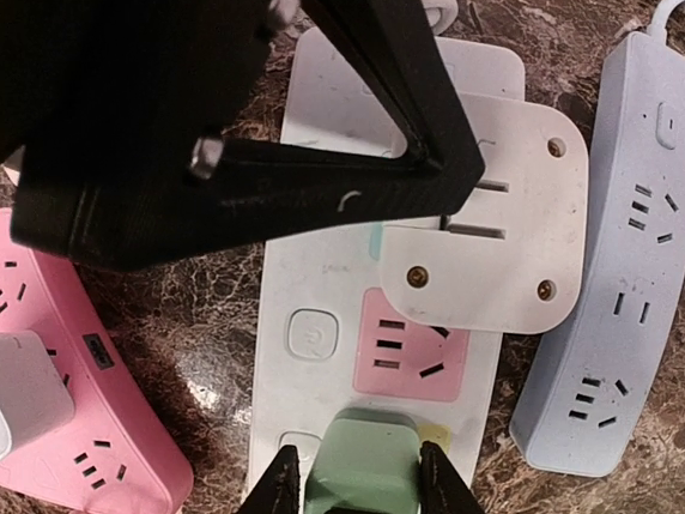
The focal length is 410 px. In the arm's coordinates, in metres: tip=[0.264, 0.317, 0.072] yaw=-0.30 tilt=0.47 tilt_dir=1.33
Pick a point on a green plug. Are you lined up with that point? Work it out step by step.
Green plug: pixel (381, 467)
Spot straight below the gripper: (359, 462)
Error right in the picture ≈ 0.005 m
Error up in the picture ≈ 0.005 m
Picture right, in the arm's axes = (cos(yaw), sin(yaw)) = (cos(-0.30), sin(-0.30)) = (0.955, -0.296)
Picture up, in the arm's axes = (-sin(yaw), cos(yaw)) = (0.296, 0.955)
Move = error right × picture right + error up × picture up = 0.005 × (0.955, -0.296) + 0.005 × (0.296, 0.955) = (0.006, 0.003) m
New position = tip + move = (0.264, 0.317) + (0.006, 0.003) = (0.270, 0.320) m
Distance to move = √(0.006² + 0.003²) = 0.007 m
Lined up (within 0.02 m)? 0.007 < 0.02, so yes
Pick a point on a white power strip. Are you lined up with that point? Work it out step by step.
White power strip: pixel (327, 265)
Spot straight below the gripper: (359, 462)
Error right in the picture ≈ -0.010 m
Error up in the picture ≈ 0.049 m
Picture right, in the arm's axes = (cos(yaw), sin(yaw)) = (cos(-0.30), sin(-0.30)) = (0.955, -0.296)
Picture up, in the arm's axes = (-sin(yaw), cos(yaw)) = (0.296, 0.955)
Move = error right × picture right + error up × picture up = -0.010 × (0.955, -0.296) + 0.049 × (0.296, 0.955) = (0.005, 0.050) m
New position = tip + move = (0.264, 0.317) + (0.005, 0.050) = (0.269, 0.367) m
Distance to move = √(0.005² + 0.050²) = 0.050 m
Lined up (within 0.02 m)? 0.050 ≥ 0.02, so no
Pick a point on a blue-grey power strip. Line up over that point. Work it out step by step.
Blue-grey power strip: pixel (620, 277)
Spot straight below the gripper: (359, 462)
Error right in the picture ≈ 0.089 m
Error up in the picture ≈ 0.043 m
Picture right, in the arm's axes = (cos(yaw), sin(yaw)) = (cos(-0.30), sin(-0.30)) = (0.955, -0.296)
Picture up, in the arm's axes = (-sin(yaw), cos(yaw)) = (0.296, 0.955)
Move = error right × picture right + error up × picture up = 0.089 × (0.955, -0.296) + 0.043 × (0.296, 0.955) = (0.098, 0.015) m
New position = tip + move = (0.264, 0.317) + (0.098, 0.015) = (0.362, 0.332) m
Distance to move = √(0.098² + 0.015²) = 0.099 m
Already lined up (within 0.02 m)? 0.099 ≥ 0.02, so no
